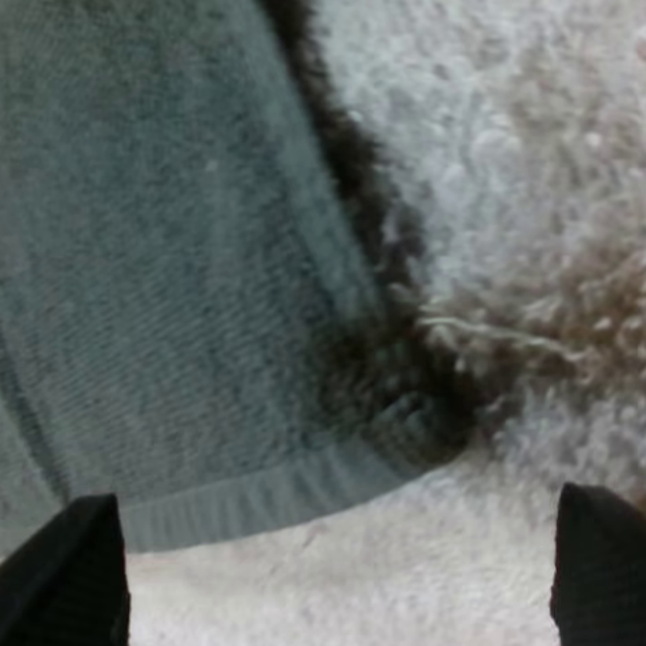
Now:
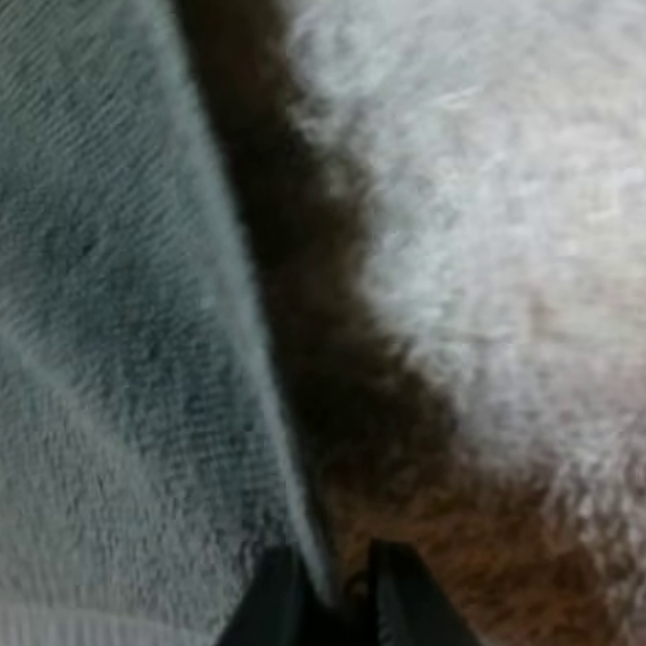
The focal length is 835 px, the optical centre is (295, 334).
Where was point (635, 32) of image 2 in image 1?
out of view
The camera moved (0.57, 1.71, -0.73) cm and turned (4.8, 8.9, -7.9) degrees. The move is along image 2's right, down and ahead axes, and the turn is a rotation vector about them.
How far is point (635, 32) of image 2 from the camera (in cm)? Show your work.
Same point in image 1: out of view, so can't triangulate
Depth by eye: about 10.5 cm
